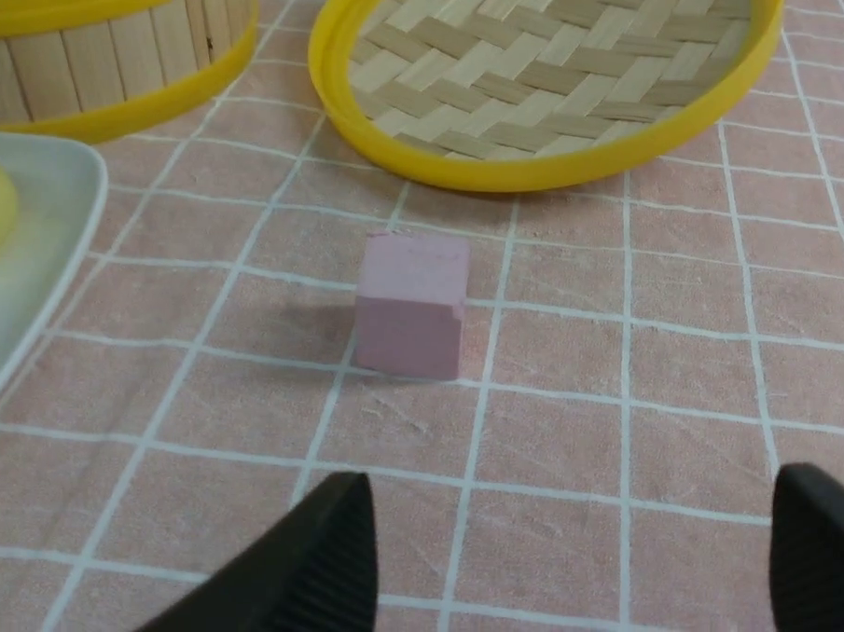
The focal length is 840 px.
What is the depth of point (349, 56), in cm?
42.6
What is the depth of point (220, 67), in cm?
40.3
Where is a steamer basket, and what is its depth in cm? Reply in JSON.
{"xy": [517, 74], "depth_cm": 41.4}
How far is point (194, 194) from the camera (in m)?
0.348
